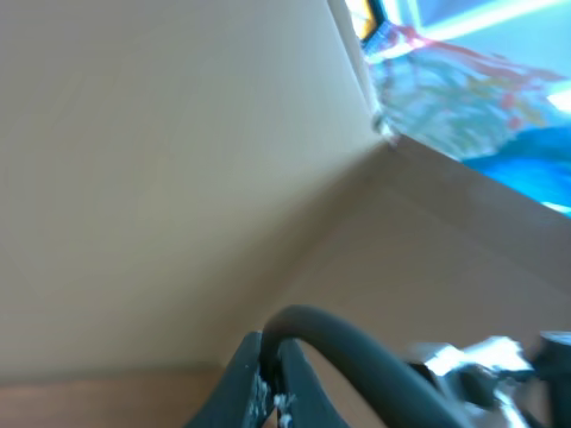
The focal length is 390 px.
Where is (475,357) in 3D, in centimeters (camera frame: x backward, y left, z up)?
(-22.7, -11.1, -8.4)

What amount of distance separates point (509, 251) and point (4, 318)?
913 millimetres

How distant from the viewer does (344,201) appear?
1.000 m

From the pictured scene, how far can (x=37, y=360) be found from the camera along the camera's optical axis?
0.573 meters

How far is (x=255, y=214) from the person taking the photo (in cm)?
76.1

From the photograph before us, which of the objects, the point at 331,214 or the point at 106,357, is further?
the point at 331,214

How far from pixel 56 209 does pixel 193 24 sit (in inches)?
10.95

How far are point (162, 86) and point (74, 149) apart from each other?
128 mm

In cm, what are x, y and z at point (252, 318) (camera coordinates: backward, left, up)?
(-100.5, 8.6, -27.2)

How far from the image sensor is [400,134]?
0.988 m

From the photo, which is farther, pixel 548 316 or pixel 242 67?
pixel 548 316

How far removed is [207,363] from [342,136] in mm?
645

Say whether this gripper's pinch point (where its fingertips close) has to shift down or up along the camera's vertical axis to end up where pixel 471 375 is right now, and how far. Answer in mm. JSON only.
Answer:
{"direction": "down", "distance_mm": 58}

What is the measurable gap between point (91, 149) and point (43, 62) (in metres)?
0.110

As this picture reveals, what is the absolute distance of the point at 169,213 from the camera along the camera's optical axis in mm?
598

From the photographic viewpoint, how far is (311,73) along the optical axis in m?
0.645

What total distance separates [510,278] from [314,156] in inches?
19.10

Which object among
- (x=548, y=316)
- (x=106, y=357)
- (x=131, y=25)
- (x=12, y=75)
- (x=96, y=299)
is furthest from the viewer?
(x=548, y=316)

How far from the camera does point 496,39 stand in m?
2.583

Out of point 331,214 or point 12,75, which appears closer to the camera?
point 12,75

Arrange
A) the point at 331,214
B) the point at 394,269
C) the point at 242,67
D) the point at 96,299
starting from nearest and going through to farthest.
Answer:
the point at 242,67 < the point at 96,299 < the point at 394,269 < the point at 331,214

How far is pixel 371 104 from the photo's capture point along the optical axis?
0.827 meters

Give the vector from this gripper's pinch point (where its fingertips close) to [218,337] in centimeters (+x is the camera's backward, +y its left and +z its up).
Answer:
(-83.7, 16.0, -26.6)

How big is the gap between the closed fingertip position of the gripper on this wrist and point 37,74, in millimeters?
401

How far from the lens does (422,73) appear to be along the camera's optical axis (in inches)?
107.88

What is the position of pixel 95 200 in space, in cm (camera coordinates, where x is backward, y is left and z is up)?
(-49.4, 24.7, 1.8)

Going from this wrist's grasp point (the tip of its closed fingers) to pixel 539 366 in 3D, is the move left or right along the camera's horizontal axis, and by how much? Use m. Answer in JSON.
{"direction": "right", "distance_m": 0.170}
